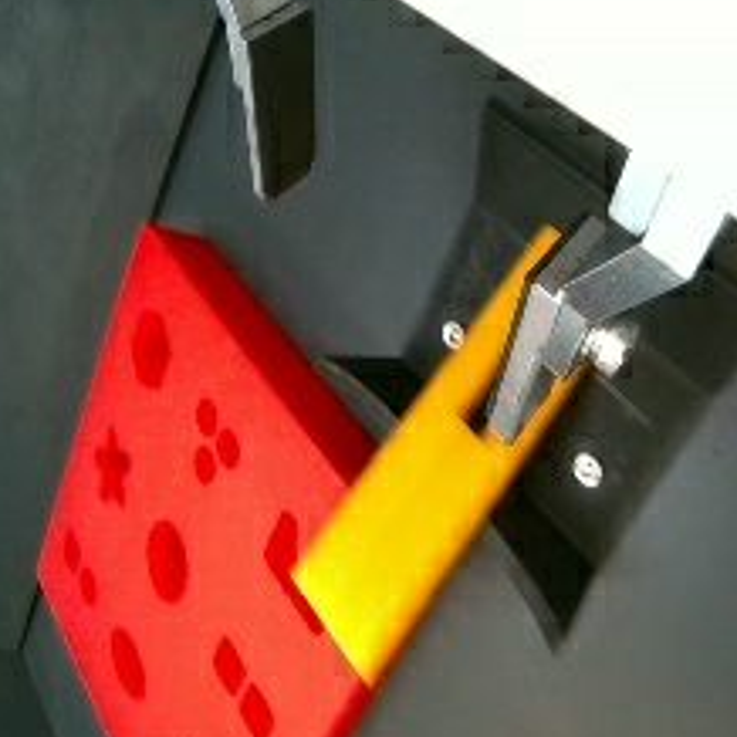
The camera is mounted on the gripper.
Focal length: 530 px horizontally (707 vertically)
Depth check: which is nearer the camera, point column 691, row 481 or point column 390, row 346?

point column 691, row 481

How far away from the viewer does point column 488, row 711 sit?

0.260 metres

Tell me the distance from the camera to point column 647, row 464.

0.219 metres

